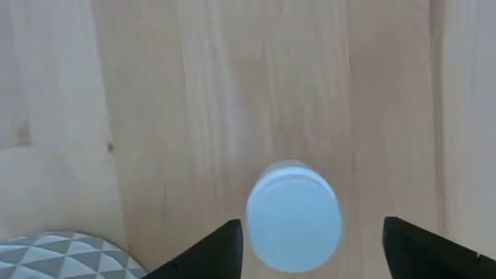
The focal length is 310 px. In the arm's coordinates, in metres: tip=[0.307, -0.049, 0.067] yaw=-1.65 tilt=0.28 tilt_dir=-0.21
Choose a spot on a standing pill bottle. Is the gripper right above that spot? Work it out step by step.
Standing pill bottle: at (293, 217)
Where the gripper would land: (309, 225)
Gap right in the image ≈ -0.005 m
Gap up in the image ≈ 0.003 m
Image right, in the arm's axes = (cos(yaw), sin(yaw)) = (cos(-1.65), sin(-1.65)) = (-0.079, -0.997)
Image up, in the arm's axes = (-sin(yaw), cos(yaw)) = (0.997, -0.079)
Move = gap right × image right + gap up × image up = -0.005 × (-0.079, -0.997) + 0.003 × (0.997, -0.079) = (0.003, 0.005) m
Goal = tip + move = (0.307, -0.049) + (0.003, 0.005) = (0.310, -0.044) m
Distance to move = √(0.003² + 0.005²) = 0.006 m
Lined up (within 0.02 m)? 0.006 < 0.02, so yes
